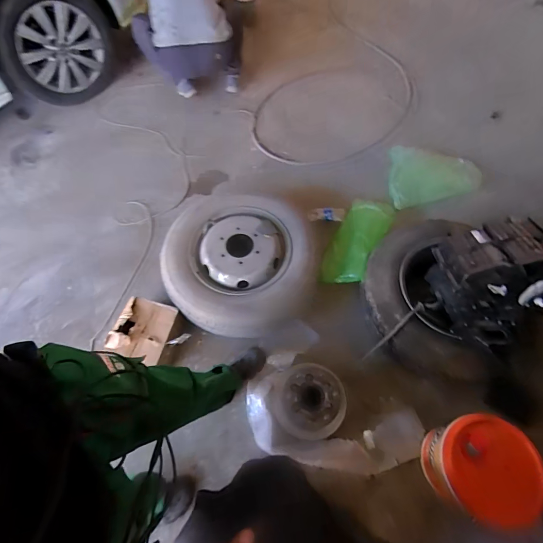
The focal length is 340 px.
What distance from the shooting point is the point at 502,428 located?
93.1 cm

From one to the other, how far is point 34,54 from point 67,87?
27.9cm

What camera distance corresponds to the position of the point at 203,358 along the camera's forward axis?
1333mm

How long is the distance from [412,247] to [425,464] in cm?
75.8

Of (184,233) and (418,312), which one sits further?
(184,233)

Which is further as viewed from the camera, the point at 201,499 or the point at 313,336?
the point at 313,336

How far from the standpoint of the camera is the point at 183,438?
119.3 centimetres

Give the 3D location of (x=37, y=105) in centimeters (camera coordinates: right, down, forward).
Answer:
(-123.2, -87.4, 177.9)

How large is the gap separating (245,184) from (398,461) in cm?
133.0

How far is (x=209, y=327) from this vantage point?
1240 millimetres

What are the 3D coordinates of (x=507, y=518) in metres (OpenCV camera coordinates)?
(0.597, 0.623, 0.855)

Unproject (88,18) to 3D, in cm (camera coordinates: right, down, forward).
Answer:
(-86.8, -120.3, 160.6)

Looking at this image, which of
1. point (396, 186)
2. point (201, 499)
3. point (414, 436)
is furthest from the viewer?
point (396, 186)

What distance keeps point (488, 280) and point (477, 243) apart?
0.173 m

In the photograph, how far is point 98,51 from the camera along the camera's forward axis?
175.4 cm

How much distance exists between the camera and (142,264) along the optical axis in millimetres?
1463

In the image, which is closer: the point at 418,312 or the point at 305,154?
the point at 418,312

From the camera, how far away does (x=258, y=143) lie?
175.2 centimetres

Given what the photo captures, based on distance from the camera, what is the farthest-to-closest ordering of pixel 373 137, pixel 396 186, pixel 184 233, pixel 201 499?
pixel 373 137, pixel 396 186, pixel 184 233, pixel 201 499

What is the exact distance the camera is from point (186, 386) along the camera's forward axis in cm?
83.9

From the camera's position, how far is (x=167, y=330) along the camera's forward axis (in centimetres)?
121.7

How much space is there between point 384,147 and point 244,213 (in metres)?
0.918

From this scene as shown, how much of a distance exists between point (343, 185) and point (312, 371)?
98.5cm
